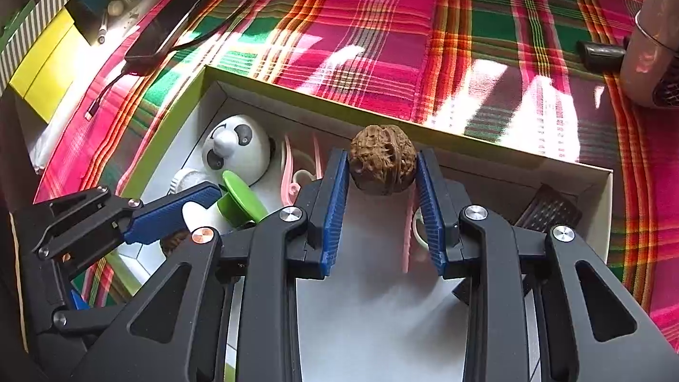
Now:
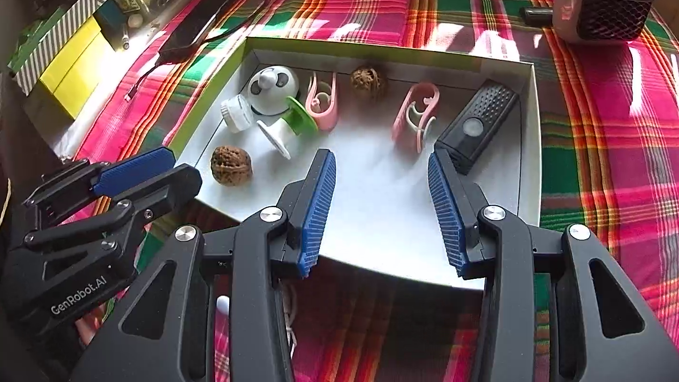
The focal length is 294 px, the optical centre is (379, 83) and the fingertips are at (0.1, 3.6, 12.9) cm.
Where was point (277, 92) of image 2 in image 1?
[241, 156]
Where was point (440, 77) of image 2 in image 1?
[475, 165]
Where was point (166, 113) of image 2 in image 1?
[124, 145]
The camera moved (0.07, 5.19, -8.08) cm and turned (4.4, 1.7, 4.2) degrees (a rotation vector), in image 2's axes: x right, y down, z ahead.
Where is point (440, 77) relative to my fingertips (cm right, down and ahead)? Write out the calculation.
Same point in image 1: (475, 165)
Lens distortion: small
Without the rotation = (475, 165) rotated by (-4.4, -1.7, -4.2) degrees = (474, 182)
Shift in y = 182 - 77 = 105 px
Pixels from centre = 182 - 83 = 99 px
Depth = (focal length · move down - pixels from centre · move ahead) / shift = (294 · 5.19 - 99 · (-8.08)) / 105 = (1525.86 - (-799.92)) / 105 = 2325.78 / 105 = 22.2 cm
Right of the camera = (x - centre x) · depth / focal length = (440 - 379) · 22.2 / 294 = 4.6 cm
Down from the camera = (y - centre y) · depth / focal length = (77 - 83) · 22.2 / 294 = -0.5 cm
From the fingertips = (right, down, depth) - fingertips = (4.6, -0.5, 22.2) - (0.1, 3.6, 12.9) = (4.5, -4.1, 9.3) cm
Between the fingers? no
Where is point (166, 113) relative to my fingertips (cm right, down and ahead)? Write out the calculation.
Same point in image 1: (124, 145)
Lens distortion: too large to triangulate
Depth by eye ≈ 24.8 cm
Right of the camera ≈ -22.2 cm
Down from the camera ≈ 3.1 cm
From the fingertips = (right, down, depth) - fingertips = (-22.2, 3.1, 24.8) - (0.1, 3.6, 12.9) = (-22.3, -0.5, 11.9) cm
Between the fingers? no
